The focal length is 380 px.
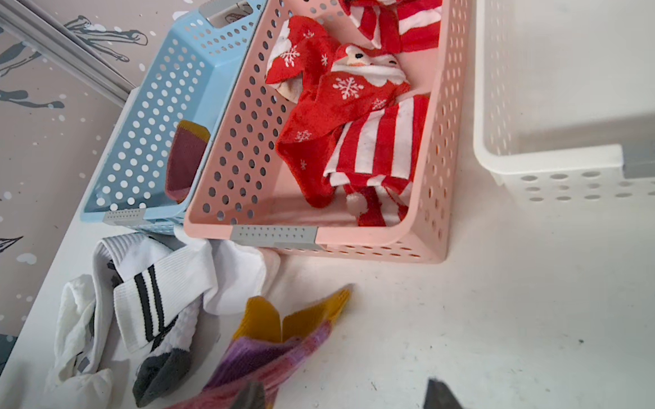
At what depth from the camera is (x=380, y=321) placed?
28.5 centimetres

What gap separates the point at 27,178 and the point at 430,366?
2.425ft

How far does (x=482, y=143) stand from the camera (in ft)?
0.660

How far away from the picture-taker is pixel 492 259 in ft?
0.842

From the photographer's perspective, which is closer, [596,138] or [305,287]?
[596,138]

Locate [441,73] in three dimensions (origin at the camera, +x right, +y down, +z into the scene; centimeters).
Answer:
(7.3, -7.8, 23.5)

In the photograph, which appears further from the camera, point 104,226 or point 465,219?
point 104,226

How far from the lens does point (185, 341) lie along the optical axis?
0.355m

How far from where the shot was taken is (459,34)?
285 mm

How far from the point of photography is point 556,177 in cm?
20.0

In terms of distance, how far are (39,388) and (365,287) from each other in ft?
1.550

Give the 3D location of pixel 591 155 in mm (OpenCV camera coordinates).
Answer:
(122, -21, 170)

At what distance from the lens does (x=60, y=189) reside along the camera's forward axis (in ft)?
2.347

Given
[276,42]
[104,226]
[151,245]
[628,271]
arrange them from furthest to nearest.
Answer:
[104,226] > [151,245] > [276,42] > [628,271]

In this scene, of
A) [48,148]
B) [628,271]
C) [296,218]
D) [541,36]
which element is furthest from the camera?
[48,148]

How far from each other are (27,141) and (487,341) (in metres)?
0.788

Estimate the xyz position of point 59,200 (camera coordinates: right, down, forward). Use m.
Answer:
(-0.492, -0.009, 0.715)

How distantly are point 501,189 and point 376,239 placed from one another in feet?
0.385

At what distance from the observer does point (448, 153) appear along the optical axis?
27.0 centimetres

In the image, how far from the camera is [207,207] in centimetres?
34.0

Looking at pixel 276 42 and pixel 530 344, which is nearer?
pixel 530 344

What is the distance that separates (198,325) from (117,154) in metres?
0.237

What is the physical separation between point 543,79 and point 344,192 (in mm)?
183
